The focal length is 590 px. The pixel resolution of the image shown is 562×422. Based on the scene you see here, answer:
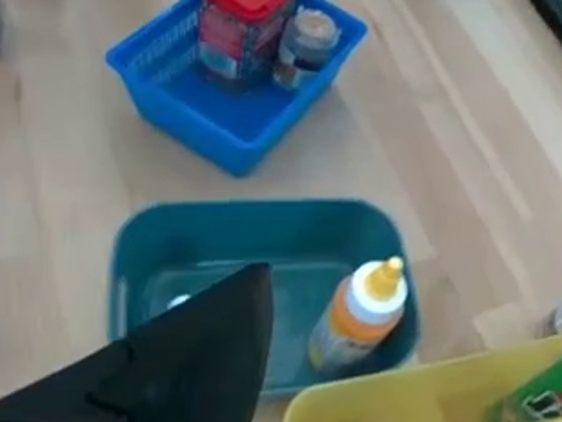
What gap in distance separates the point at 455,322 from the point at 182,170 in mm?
210

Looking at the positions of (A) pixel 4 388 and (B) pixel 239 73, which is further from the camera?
(B) pixel 239 73

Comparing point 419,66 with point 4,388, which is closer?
point 4,388

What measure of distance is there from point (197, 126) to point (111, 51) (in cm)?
7.1

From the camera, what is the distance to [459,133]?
0.470m

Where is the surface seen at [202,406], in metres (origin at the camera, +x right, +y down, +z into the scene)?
(-0.009, 0.025, 0.079)

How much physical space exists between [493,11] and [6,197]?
0.455 m

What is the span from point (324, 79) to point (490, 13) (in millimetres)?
261

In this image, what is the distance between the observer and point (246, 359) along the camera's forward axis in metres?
0.094

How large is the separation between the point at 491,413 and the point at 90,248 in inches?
10.20

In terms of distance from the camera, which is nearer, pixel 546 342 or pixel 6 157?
pixel 546 342

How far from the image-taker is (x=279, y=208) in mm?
346

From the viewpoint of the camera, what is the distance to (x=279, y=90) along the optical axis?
1.521ft

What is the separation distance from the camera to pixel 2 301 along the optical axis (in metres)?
0.357

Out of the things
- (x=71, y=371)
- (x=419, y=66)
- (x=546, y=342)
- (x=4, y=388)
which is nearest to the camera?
(x=71, y=371)

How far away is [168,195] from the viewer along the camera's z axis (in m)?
0.406

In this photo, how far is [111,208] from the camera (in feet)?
1.298

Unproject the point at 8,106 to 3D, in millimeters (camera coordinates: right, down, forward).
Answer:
(-177, -70, 427)

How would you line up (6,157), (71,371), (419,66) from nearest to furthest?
1. (71,371)
2. (6,157)
3. (419,66)

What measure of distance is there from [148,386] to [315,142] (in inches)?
15.24

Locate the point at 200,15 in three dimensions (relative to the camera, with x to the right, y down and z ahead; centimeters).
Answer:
(-5.2, -13.3, 41.3)

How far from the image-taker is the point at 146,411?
66 mm

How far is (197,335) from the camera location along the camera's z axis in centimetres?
7.9
